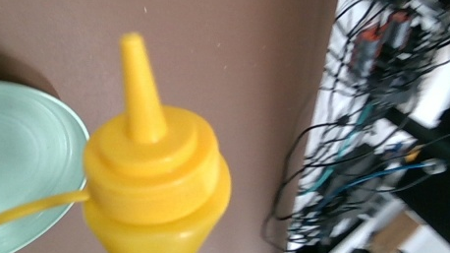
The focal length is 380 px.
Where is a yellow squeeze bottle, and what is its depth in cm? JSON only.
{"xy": [155, 166], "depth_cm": 9.3}
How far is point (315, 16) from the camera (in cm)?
49.1
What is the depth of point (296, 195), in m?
0.854
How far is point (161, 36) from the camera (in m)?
0.357
